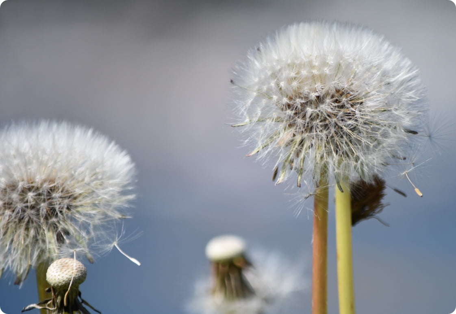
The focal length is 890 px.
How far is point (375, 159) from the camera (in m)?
0.209
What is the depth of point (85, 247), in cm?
21.3
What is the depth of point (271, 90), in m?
0.214
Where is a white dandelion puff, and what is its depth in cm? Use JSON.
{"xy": [328, 101], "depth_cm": 20.8}
